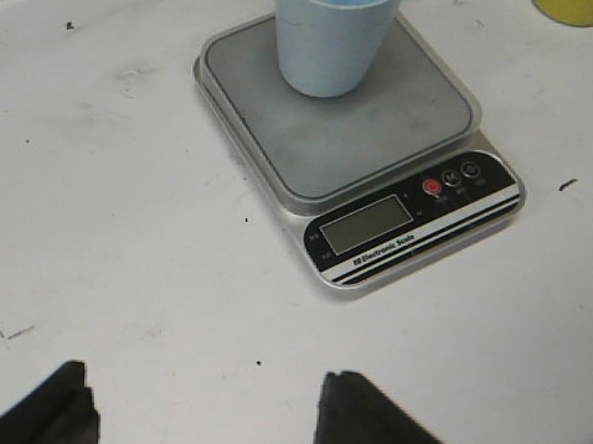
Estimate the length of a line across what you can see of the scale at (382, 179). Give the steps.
True size: about 14.6 cm
Edges: (264, 189), (452, 75)
Size in pixels = sqrt((452 - 264)^2 + (189 - 75)^2) = 220 px
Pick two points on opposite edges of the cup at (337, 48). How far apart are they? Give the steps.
True size: about 5.9 cm
Edges: (277, 48), (377, 48)
Size in pixels = 377 - 277 = 100 px
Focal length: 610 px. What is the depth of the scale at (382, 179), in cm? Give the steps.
Depth = focal length * true size / size in pixels = 610 * 14.6 / 220 = 40.5 cm
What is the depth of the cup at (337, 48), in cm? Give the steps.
Depth = focal length * true size / size in pixels = 610 * 5.9 / 100 = 36.0 cm
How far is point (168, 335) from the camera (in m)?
0.364
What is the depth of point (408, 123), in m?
0.384
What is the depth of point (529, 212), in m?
0.397
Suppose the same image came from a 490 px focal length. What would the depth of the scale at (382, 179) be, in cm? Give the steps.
Depth = focal length * true size / size in pixels = 490 * 14.6 / 220 = 32.5 cm
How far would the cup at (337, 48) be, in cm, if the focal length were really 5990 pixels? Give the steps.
Depth = focal length * true size / size in pixels = 5990 * 5.9 / 100 = 353.4 cm
